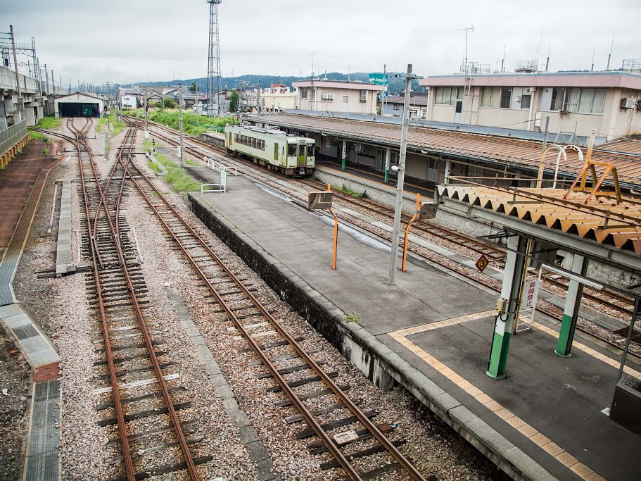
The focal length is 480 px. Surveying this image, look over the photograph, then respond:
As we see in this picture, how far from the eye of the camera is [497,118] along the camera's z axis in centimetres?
2441

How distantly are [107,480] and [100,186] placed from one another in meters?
21.2

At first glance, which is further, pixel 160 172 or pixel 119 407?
pixel 160 172

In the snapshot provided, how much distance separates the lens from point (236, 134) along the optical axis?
35.5 m

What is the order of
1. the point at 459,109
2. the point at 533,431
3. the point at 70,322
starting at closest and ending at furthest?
the point at 533,431 → the point at 70,322 → the point at 459,109

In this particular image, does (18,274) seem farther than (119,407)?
Yes

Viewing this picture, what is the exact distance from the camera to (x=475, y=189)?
7.63m

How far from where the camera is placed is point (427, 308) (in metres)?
10.2

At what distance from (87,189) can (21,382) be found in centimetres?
1780

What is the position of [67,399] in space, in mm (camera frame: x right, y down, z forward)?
(-4067, 2562, 7740)

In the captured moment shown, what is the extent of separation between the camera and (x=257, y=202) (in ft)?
66.8

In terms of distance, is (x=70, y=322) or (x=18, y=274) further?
(x=18, y=274)

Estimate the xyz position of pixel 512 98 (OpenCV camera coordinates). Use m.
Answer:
(9.47, -6.97, 23.23)

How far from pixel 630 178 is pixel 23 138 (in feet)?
138

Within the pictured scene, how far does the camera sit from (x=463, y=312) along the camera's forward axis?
10065 millimetres

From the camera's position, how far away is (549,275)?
13750mm

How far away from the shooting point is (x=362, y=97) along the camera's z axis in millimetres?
54131

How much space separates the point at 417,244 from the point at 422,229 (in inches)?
82.8

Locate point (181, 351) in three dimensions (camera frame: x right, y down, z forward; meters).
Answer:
(-2.70, 2.17, 9.34)

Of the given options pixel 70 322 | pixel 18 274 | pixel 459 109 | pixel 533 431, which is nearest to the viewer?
pixel 533 431

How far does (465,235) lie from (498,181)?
2670 millimetres

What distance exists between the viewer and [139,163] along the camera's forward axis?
33.4 meters

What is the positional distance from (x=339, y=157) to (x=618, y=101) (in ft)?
63.4
